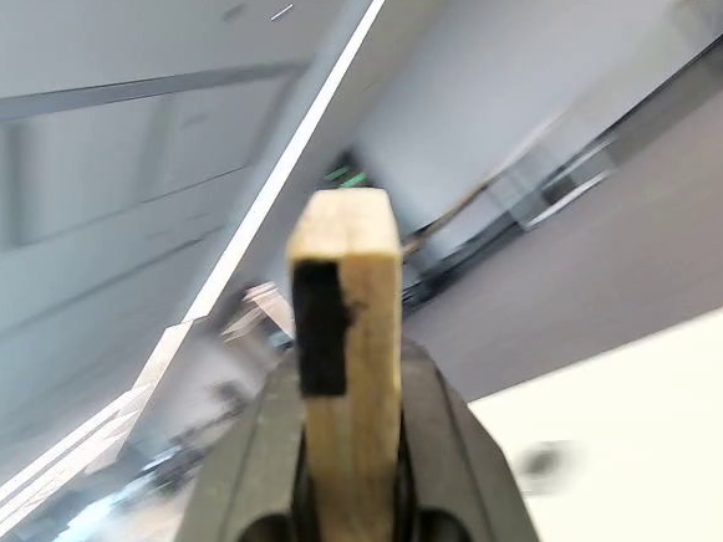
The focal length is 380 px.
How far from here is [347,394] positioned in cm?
5.6

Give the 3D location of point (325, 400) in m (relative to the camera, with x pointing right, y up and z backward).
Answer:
(-0.006, -0.020, -0.056)

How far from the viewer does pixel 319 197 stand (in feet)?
0.240

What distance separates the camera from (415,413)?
6.5cm

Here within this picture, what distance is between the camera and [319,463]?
2.29 inches

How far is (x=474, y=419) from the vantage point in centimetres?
6.5

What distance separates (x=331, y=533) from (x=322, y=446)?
0.057ft

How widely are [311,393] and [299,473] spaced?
13 millimetres

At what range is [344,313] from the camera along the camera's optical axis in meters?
0.053

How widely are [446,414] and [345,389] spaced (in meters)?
0.021

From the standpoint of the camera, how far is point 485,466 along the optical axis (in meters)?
0.056

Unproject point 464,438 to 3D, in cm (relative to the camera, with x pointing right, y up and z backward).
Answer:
(1.7, -2.8, -6.0)

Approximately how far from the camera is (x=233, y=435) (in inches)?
2.54

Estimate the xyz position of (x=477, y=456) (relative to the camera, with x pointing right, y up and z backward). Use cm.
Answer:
(1.8, -2.9, -5.7)

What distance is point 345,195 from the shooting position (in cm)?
7.3
